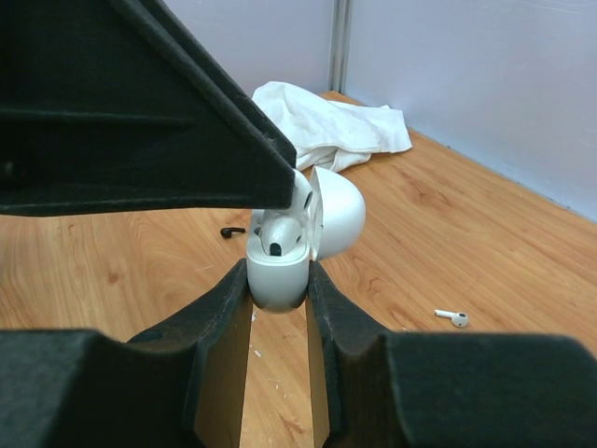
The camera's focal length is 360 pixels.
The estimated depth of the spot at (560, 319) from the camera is 381 mm.
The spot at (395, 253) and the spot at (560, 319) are 184 mm apart.
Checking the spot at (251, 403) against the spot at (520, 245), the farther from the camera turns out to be the spot at (520, 245).
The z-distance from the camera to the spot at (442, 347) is 34 mm.
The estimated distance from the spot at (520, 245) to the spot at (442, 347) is 518 mm.
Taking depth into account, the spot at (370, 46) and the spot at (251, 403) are 749 mm apart.
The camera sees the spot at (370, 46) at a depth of 789 mm.
